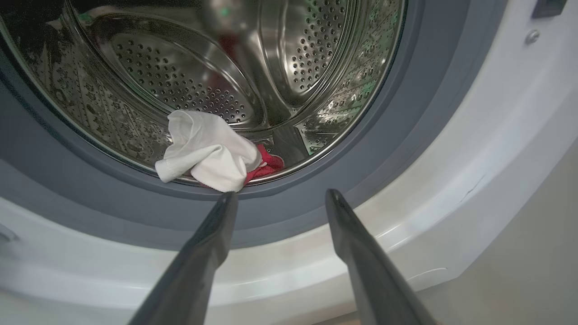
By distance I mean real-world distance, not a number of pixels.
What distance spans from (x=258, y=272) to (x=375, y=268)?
0.730ft

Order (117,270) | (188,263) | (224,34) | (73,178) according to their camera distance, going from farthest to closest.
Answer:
(224,34)
(117,270)
(73,178)
(188,263)

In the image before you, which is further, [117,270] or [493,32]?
[117,270]

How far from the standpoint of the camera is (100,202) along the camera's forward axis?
169 millimetres

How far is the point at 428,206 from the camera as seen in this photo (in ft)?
0.76

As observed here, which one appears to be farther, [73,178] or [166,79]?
[166,79]

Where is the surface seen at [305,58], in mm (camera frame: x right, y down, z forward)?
(33, -241, 452)

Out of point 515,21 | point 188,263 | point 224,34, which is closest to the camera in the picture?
point 188,263

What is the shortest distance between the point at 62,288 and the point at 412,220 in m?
0.35

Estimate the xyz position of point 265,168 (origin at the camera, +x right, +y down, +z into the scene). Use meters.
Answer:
(-0.029, -0.008, 0.274)

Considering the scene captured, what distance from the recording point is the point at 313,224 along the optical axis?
224 mm

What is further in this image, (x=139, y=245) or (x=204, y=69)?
(x=204, y=69)

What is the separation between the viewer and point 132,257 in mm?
198

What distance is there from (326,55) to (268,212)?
38.4cm

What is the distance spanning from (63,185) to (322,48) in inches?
18.34

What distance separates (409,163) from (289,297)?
223 millimetres

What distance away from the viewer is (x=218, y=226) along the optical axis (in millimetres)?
85

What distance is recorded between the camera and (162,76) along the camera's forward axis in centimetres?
43.1

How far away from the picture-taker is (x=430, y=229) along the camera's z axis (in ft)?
0.79

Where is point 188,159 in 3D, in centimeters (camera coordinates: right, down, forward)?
(-11.0, -1.6, 23.6)

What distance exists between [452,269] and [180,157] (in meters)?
0.47

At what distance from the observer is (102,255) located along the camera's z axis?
188 mm

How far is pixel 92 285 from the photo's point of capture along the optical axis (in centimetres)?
20.1
